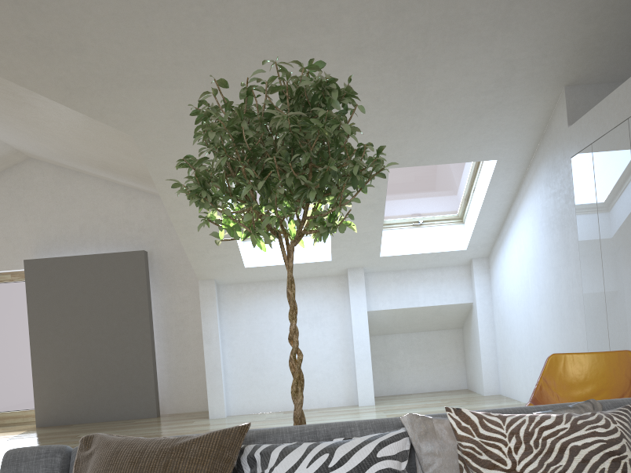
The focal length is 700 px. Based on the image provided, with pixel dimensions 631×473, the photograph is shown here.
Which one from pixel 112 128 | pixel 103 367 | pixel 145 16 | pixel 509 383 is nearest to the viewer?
pixel 145 16

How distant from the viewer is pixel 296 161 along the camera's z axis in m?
2.62

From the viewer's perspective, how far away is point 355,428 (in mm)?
2174

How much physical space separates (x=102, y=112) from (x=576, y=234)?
403cm

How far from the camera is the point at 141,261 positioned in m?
9.39

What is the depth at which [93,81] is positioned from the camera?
18.1 feet

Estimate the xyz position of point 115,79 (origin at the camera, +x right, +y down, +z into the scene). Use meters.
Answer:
(-1.52, -1.19, 5.53)

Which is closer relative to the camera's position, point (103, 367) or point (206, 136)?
point (206, 136)

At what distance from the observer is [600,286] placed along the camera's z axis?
5.35 metres

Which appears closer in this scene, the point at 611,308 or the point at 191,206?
the point at 611,308

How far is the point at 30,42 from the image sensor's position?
5161 millimetres

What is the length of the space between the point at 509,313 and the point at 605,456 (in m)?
6.28

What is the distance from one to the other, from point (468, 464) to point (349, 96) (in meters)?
1.35

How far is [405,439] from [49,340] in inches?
322

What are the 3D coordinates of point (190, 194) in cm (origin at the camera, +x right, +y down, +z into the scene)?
(-44, -15, 248)

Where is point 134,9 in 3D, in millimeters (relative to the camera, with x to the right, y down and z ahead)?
(-1224, -1528, 4964)

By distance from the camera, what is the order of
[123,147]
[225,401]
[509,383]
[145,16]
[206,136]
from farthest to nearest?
1. [225,401]
2. [509,383]
3. [123,147]
4. [145,16]
5. [206,136]

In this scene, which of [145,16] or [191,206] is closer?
[145,16]

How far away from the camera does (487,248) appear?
8447mm

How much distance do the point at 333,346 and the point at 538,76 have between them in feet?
13.9

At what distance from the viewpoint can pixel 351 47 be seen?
5.40 meters

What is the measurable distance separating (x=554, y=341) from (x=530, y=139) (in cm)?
190

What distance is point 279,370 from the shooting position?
8.65 meters
